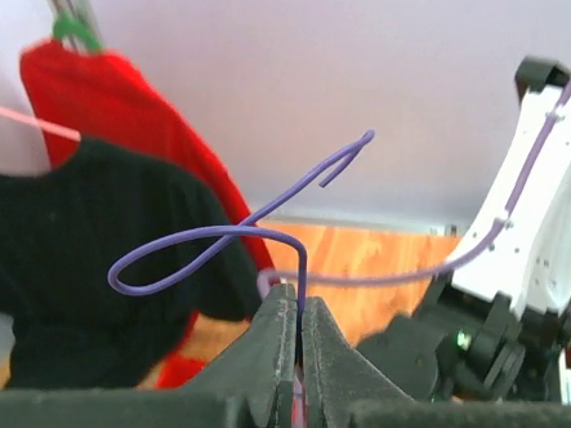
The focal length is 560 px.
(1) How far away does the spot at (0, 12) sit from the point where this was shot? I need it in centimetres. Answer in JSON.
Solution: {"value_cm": 83.9}
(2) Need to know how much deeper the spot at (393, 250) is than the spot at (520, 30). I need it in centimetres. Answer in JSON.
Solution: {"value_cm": 16.5}
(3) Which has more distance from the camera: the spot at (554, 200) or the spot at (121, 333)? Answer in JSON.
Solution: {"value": "spot at (121, 333)"}
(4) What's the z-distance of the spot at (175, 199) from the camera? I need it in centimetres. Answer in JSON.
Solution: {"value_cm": 58.1}
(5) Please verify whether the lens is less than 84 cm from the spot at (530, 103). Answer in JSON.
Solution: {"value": true}
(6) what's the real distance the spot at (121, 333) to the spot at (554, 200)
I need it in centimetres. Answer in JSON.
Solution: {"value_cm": 62.3}
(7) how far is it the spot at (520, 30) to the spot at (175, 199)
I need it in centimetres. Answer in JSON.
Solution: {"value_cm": 53.8}
